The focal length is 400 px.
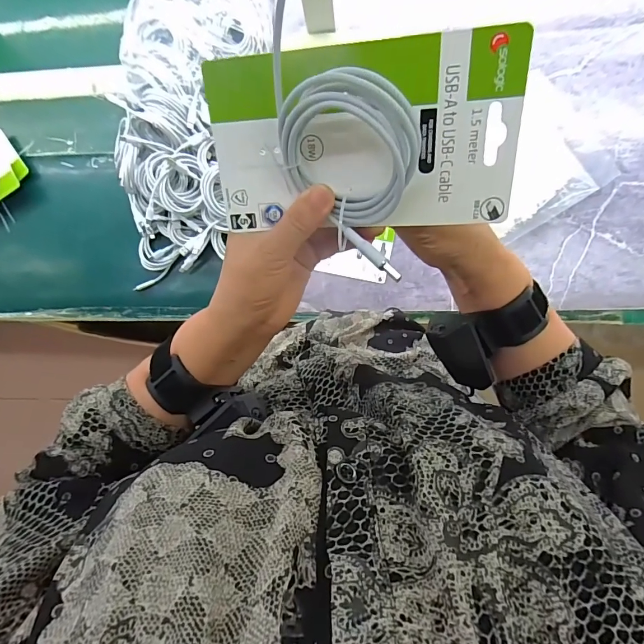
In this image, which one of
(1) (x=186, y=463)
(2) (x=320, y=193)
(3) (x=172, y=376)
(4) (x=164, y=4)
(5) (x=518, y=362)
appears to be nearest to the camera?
(1) (x=186, y=463)

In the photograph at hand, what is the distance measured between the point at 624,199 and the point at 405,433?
621 mm

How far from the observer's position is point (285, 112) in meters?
0.22

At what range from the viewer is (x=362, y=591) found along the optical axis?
0.15 meters

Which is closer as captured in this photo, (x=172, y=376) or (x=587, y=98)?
(x=172, y=376)

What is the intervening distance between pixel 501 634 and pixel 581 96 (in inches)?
28.83

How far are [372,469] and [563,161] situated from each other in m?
0.61

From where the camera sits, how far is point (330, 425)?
0.23 meters

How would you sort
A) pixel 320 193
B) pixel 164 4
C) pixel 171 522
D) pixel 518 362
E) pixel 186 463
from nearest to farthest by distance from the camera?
pixel 171 522 < pixel 186 463 < pixel 320 193 < pixel 518 362 < pixel 164 4

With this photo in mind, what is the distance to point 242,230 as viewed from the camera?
269 millimetres

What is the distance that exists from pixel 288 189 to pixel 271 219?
0.077ft

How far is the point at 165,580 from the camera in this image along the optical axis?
159 mm

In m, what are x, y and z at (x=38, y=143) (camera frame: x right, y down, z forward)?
(-0.514, -0.324, 0.716)

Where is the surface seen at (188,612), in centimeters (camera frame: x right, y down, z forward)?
(-5.0, 10.9, 14.8)

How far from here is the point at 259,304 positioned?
268 mm

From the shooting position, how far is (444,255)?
280mm

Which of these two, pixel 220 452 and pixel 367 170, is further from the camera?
pixel 367 170

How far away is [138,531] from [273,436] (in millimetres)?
77

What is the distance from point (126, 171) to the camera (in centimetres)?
62.0

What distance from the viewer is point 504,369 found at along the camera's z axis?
32.5 centimetres

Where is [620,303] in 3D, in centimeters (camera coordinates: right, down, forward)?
(45.7, -2.8, 60.4)

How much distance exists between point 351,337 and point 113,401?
0.24m

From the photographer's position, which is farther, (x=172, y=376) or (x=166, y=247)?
(x=166, y=247)
